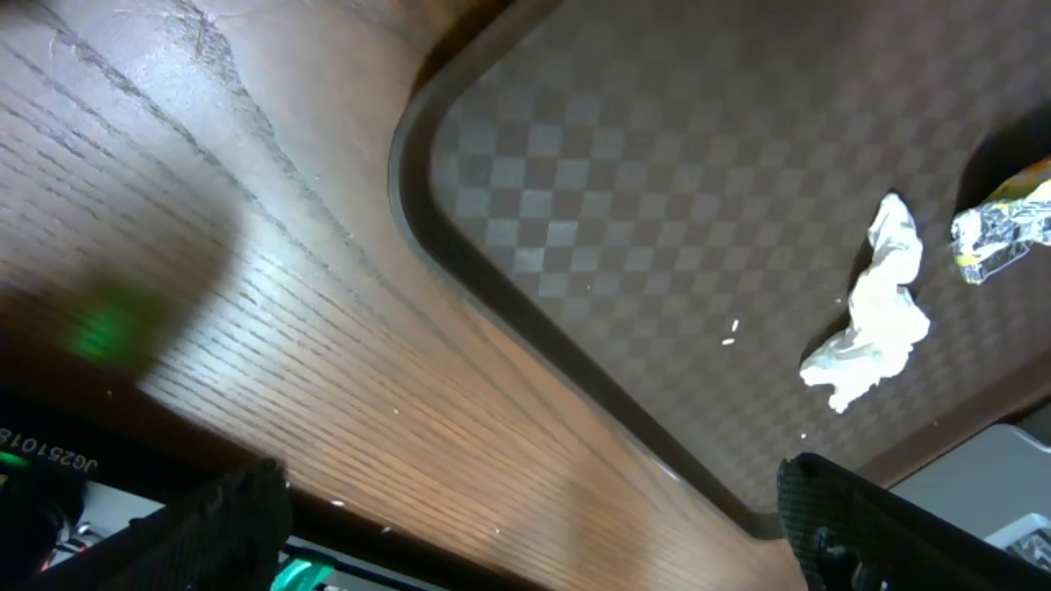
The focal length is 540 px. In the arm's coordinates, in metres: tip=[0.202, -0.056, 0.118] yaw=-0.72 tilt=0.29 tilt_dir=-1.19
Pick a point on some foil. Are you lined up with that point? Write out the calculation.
Foil: at (1004, 230)
Spot straight below the gripper: (438, 202)
Offset right in the image ≈ 0.282 m
Offset up in the image ≈ -0.037 m
Image right, in the arm's axes = (cos(yaw), sin(yaw)) = (cos(-0.72), sin(-0.72)) = (0.752, -0.659)
Image up, in the arm's axes = (-sin(yaw), cos(yaw)) = (0.659, 0.752)
Move = offset right · image right + offset up · image up = 0.282 · (0.752, -0.659) + (-0.037) · (0.659, 0.752) = (0.188, -0.214) m
New position = tip + move = (0.202, -0.056) + (0.188, -0.214) = (0.390, -0.270) m
Distance to move = √(0.188² + (-0.214)²) = 0.285 m
Lined up (within 0.02 m)? 0.285 ≥ 0.02, so no
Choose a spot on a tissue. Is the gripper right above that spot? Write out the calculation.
Tissue: at (869, 312)
Spot straight below the gripper: (438, 202)
Offset right in the image ≈ 0.212 m
Offset up in the image ≈ -0.075 m
Image right, in the arm's axes = (cos(yaw), sin(yaw)) = (cos(-0.72), sin(-0.72)) = (0.752, -0.659)
Image up, in the arm's axes = (-sin(yaw), cos(yaw)) = (0.659, 0.752)
Move = offset right · image right + offset up · image up = 0.212 · (0.752, -0.659) + (-0.075) · (0.659, 0.752) = (0.110, -0.196) m
New position = tip + move = (0.202, -0.056) + (0.110, -0.196) = (0.312, -0.252) m
Distance to move = √(0.110² + (-0.196)²) = 0.225 m
Lined up (within 0.02 m)? 0.225 ≥ 0.02, so no
